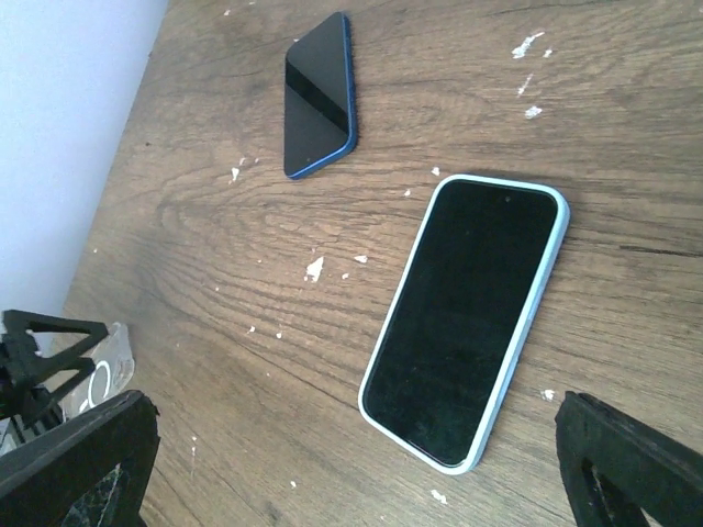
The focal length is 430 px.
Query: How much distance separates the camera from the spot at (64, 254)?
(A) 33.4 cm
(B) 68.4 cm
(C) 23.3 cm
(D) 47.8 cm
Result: (B) 68.4 cm
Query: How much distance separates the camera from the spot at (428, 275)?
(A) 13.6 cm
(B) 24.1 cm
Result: (B) 24.1 cm
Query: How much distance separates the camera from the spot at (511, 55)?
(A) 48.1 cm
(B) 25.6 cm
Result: (B) 25.6 cm
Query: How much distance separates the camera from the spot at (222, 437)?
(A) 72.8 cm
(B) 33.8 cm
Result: (B) 33.8 cm
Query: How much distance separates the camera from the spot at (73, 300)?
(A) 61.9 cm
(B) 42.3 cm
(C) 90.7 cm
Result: (A) 61.9 cm
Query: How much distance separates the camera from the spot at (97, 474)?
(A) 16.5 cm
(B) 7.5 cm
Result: (B) 7.5 cm
